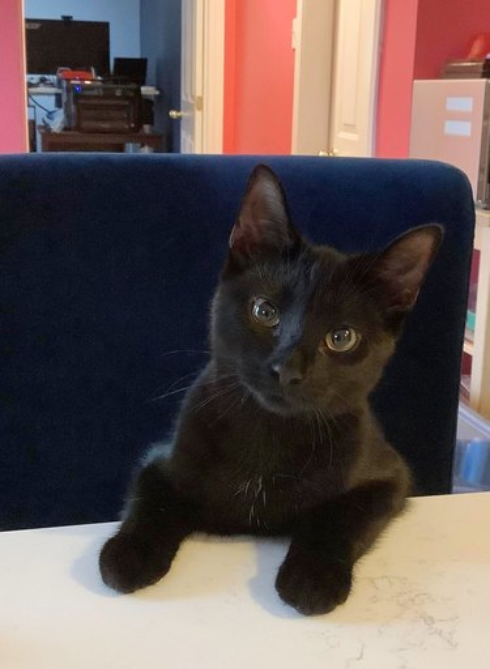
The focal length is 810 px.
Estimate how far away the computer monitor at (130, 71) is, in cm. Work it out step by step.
Opposite edges: (112, 71), (146, 71)
True size ≈ 28.1 cm
Size in the image = 146 - 112 = 34 px
Distance = focal length · true size / size in the image = 810 · 28.1 / 34 = 669.4 cm
